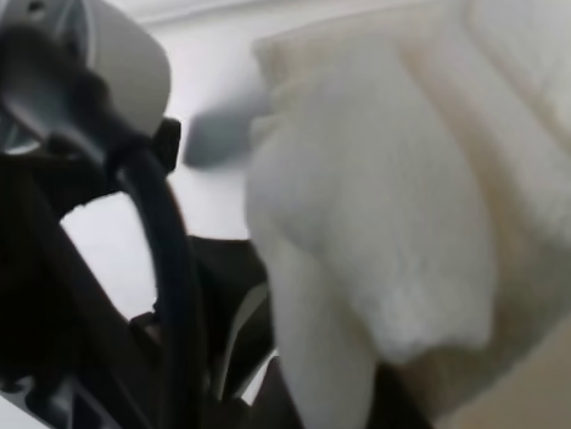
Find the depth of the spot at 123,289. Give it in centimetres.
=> 30.5
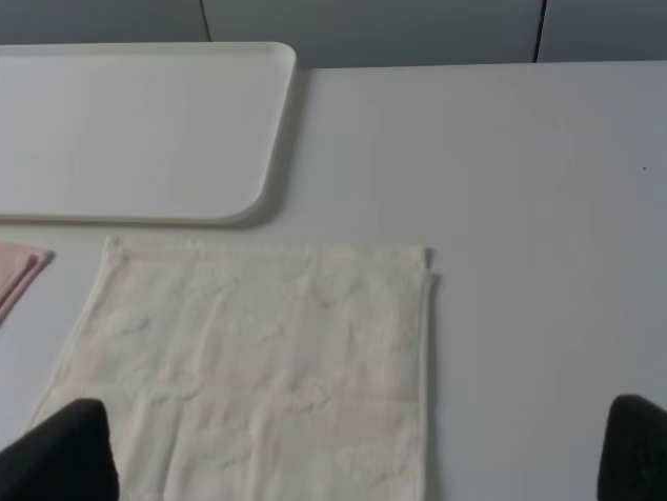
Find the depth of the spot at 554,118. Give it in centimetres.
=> 55.8
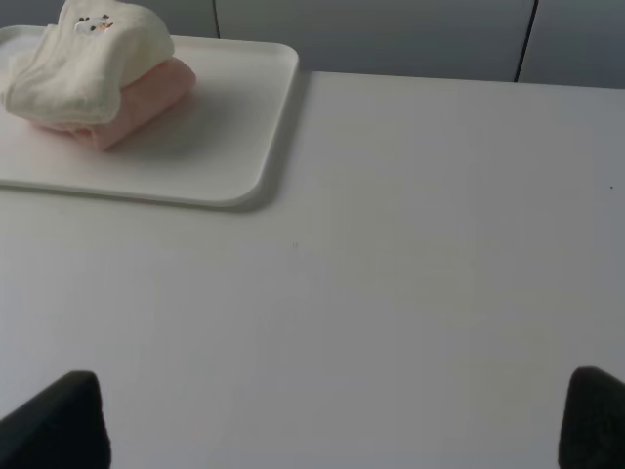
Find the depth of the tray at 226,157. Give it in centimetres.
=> 50.8
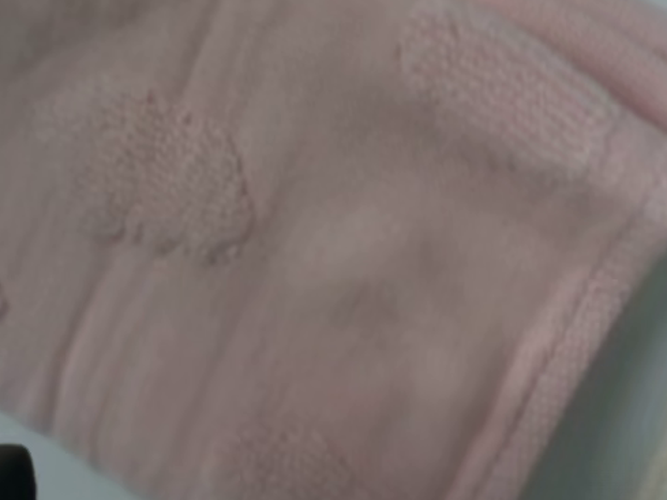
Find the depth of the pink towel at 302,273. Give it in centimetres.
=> 15.3
